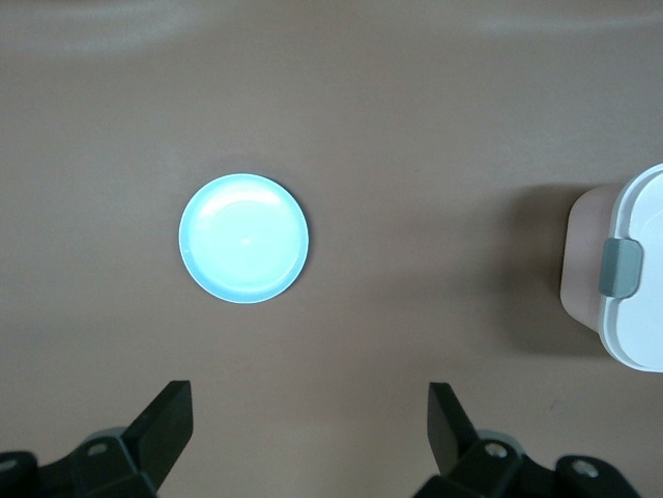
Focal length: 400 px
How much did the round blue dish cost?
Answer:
The photo doesn't show what the dish cost, so I can't tell.
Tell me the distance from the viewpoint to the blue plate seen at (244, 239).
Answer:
58.7 centimeters
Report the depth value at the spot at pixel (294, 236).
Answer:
58.3 centimeters
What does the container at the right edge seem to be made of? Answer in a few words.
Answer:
Most likely plastic
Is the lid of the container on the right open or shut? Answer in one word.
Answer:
Shut
